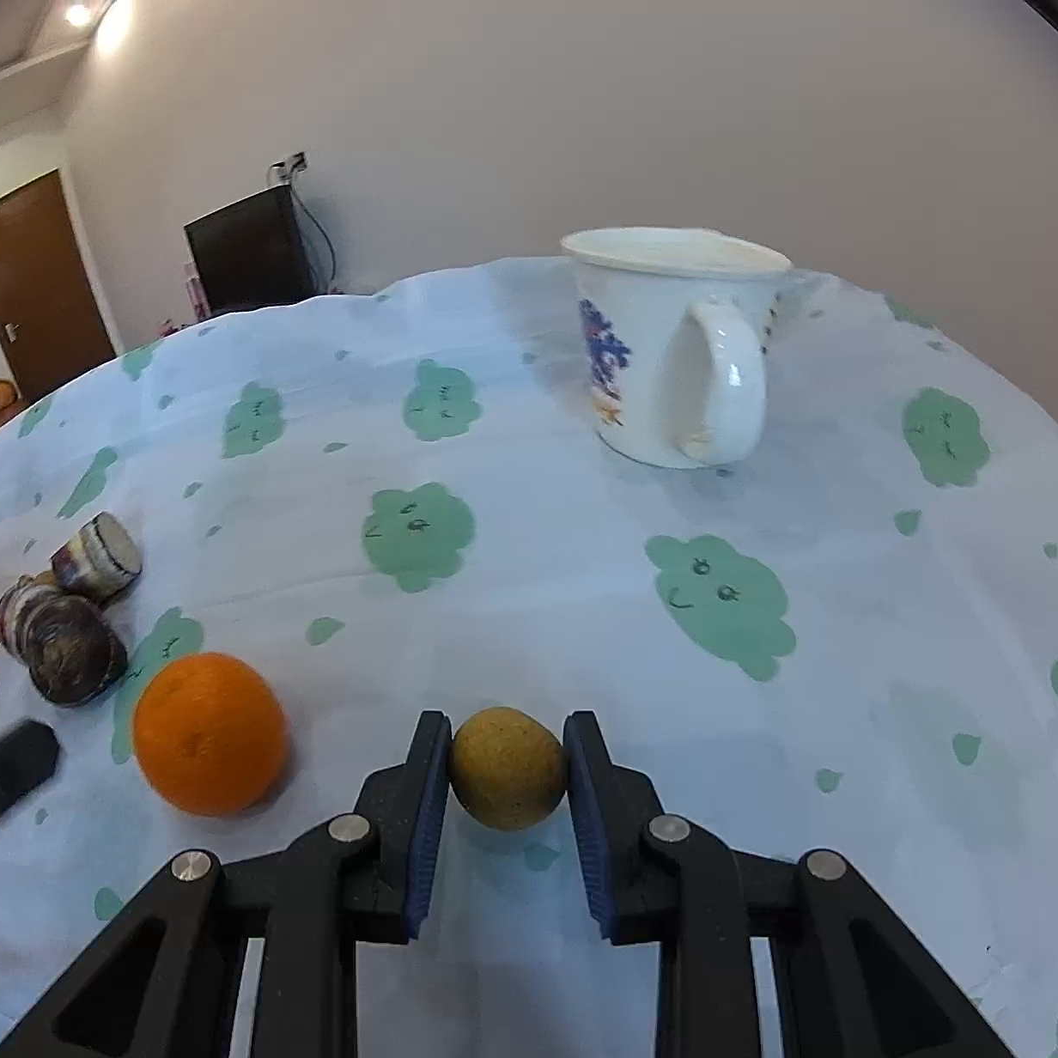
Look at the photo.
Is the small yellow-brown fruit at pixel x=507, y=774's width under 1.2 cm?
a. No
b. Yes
a.
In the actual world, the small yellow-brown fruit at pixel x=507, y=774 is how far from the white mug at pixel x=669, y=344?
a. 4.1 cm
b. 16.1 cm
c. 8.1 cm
b.
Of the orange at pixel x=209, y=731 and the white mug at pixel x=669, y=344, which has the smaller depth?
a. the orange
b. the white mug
a.
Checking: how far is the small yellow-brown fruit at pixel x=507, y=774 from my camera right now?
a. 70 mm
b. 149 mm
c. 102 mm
c.
